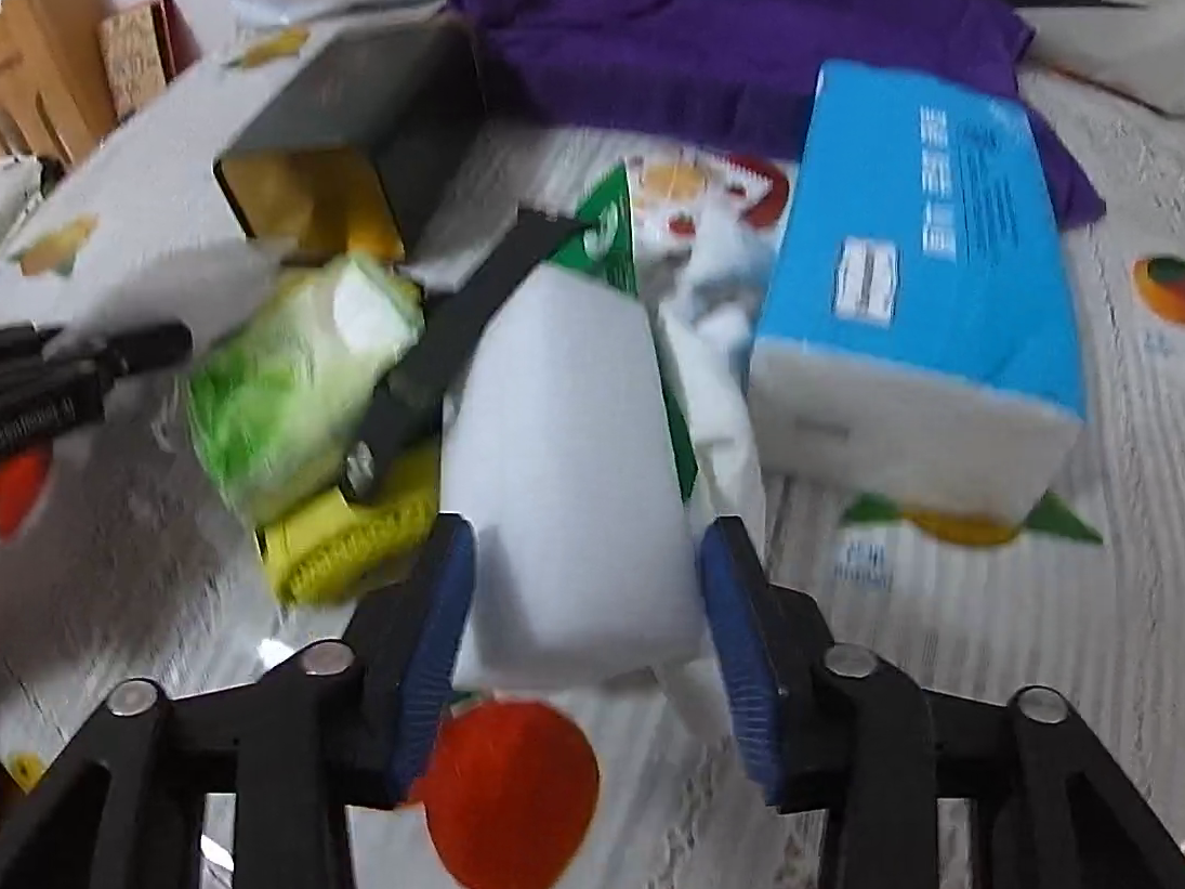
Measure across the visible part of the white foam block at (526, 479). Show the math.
True size ~ 4.7 cm
Endpoints: (441, 487), (675, 466)
Apparent size = sqrt((675 - 441)**2 + (487 - 466)**2) = 235 px
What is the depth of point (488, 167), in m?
0.302
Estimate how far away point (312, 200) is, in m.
0.242
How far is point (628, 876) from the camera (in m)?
0.120
